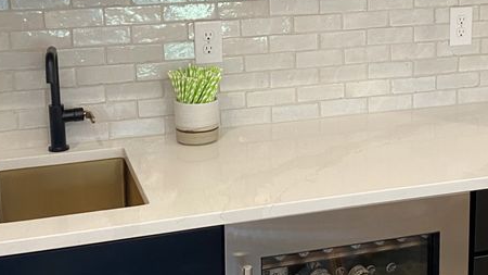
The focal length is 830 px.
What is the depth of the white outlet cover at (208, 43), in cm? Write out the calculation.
Opposite edges: (208, 21), (208, 65)
True size ≈ 12.8 cm
Size in the image = 65 − 21 = 44 px
Depth = focal length × true size ÷ size in the image = 830 × 12.8 ÷ 44 = 241.5 cm
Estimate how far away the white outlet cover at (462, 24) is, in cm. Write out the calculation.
Opposite edges: (461, 6), (460, 47)
True size ≈ 13.2 cm
Size in the image = √((461 − 460)² + (47 − 6)²) = 41 px
Depth = focal length × true size ÷ size in the image = 830 × 13.2 ÷ 41 = 267.2 cm
